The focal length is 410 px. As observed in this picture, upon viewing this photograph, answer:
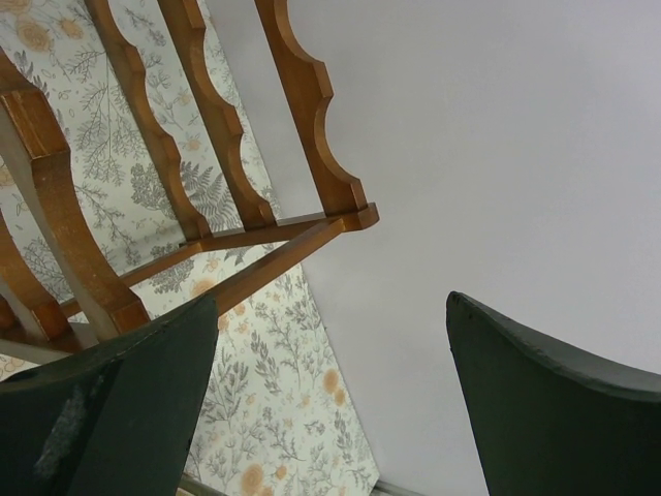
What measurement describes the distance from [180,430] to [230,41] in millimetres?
573

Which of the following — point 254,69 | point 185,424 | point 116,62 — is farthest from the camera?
point 254,69

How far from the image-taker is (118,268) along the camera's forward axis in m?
0.43

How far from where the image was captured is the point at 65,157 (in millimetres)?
168

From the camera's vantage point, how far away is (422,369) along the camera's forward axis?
61.3 centimetres

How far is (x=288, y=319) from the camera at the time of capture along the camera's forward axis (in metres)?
0.63

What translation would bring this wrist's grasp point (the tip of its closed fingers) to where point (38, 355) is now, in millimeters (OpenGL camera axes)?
(-183, -45, -101)

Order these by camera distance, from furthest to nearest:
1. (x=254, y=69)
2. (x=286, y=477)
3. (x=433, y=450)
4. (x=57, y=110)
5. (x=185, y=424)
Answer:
(x=433, y=450)
(x=286, y=477)
(x=254, y=69)
(x=57, y=110)
(x=185, y=424)

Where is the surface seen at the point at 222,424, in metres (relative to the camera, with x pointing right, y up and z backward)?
(-0.145, -0.222, -0.520)

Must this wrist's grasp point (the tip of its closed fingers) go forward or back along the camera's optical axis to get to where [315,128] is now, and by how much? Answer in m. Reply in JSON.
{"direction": "forward", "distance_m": 0.179}

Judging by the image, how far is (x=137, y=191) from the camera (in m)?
0.46

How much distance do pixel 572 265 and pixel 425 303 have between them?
19.2 cm

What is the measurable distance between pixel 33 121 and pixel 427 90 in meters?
0.38

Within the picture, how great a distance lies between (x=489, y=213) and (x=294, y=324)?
340 mm

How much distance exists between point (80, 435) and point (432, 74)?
44.6 centimetres

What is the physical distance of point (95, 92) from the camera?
42.9 centimetres

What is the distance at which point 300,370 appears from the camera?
64.1 cm

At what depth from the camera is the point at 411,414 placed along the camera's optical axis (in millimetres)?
669

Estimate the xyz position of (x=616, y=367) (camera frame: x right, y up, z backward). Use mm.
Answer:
(56, -23, -79)

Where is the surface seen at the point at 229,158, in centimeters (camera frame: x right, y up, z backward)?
(-10.3, 9.2, -39.7)

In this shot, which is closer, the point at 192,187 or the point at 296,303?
the point at 192,187

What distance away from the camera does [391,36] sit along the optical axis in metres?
0.43

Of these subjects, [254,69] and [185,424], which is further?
[254,69]

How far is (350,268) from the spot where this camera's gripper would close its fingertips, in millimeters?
459

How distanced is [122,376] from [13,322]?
0.33 meters

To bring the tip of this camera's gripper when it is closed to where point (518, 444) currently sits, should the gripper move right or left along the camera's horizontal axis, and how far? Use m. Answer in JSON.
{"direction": "right", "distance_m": 0.044}

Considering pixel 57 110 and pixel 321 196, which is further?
pixel 57 110
